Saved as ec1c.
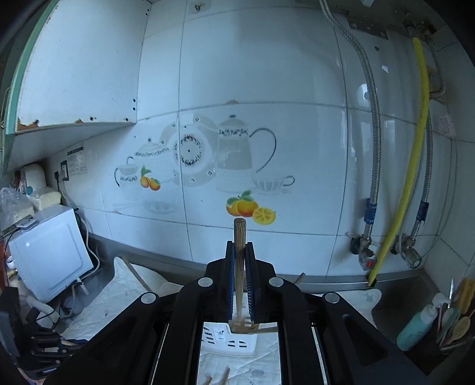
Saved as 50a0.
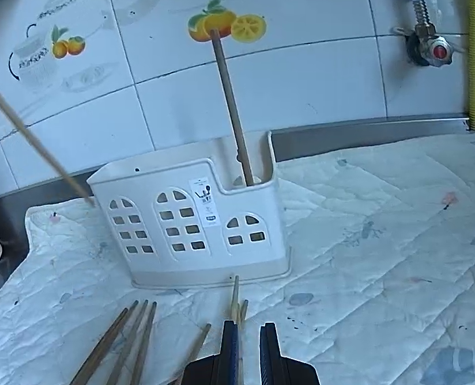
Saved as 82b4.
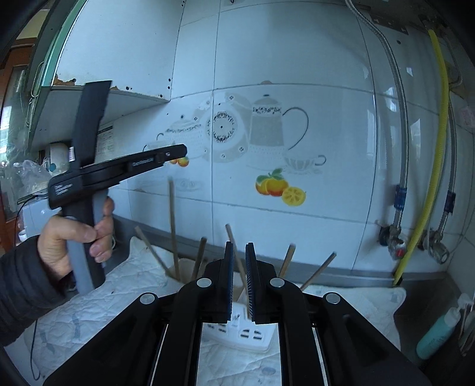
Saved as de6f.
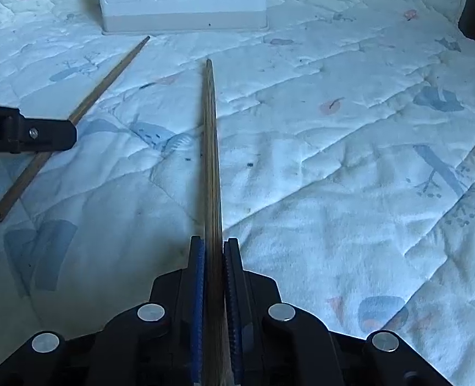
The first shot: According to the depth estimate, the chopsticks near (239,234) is 118 mm from the camera.
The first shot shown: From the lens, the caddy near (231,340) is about 259 mm away.
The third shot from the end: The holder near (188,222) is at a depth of 348 mm.
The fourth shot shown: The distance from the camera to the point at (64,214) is 149 mm.
